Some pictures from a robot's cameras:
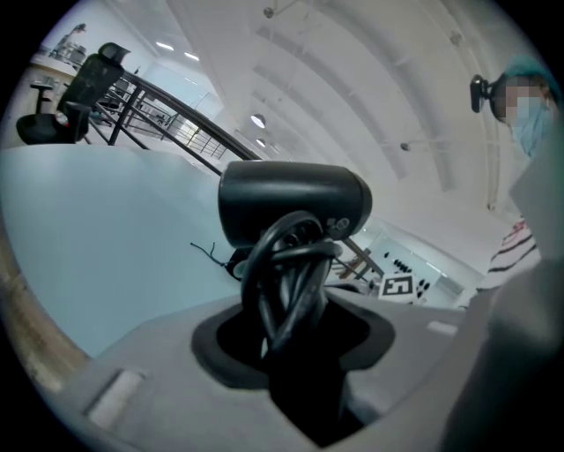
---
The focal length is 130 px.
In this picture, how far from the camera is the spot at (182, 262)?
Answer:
194 millimeters
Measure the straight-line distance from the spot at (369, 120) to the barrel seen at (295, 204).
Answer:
3961 millimeters
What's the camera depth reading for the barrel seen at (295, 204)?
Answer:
99 millimeters
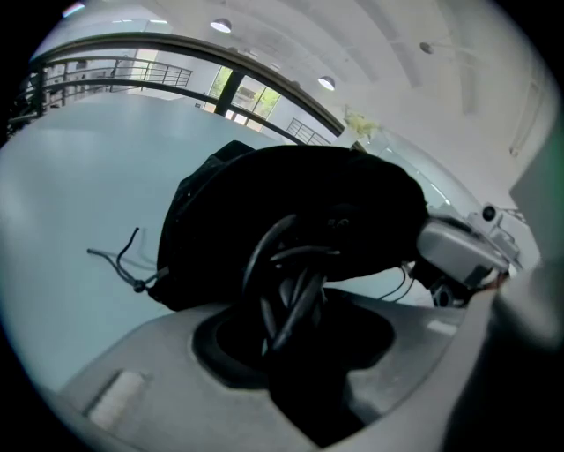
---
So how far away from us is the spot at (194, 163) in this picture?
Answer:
180 millimeters
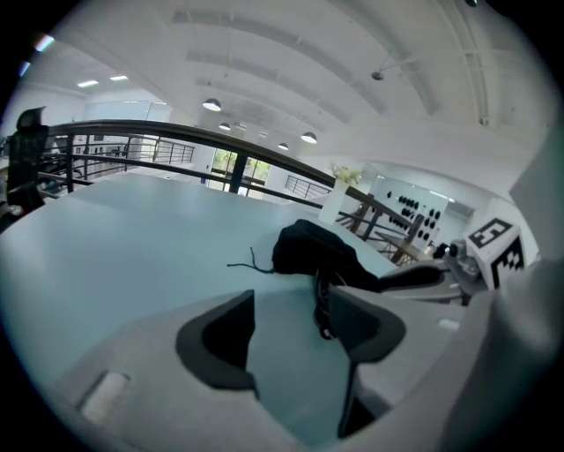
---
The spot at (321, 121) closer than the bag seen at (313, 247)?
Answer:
no
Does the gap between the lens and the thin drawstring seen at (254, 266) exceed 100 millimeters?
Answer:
yes
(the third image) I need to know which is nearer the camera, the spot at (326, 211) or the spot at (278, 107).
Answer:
the spot at (326, 211)
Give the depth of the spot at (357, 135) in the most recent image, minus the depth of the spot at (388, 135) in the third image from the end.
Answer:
1261 millimeters
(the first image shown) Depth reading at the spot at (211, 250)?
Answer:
274 millimeters
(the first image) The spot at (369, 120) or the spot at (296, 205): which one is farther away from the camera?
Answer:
the spot at (369, 120)
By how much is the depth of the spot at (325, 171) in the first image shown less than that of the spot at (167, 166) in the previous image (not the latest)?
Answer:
38 millimeters
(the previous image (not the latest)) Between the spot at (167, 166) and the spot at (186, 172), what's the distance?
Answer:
31 millimeters
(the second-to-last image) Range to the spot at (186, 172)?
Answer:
158 millimeters
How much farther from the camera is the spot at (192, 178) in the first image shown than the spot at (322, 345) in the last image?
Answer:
380 millimeters
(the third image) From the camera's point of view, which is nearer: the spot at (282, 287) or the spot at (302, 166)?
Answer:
the spot at (282, 287)
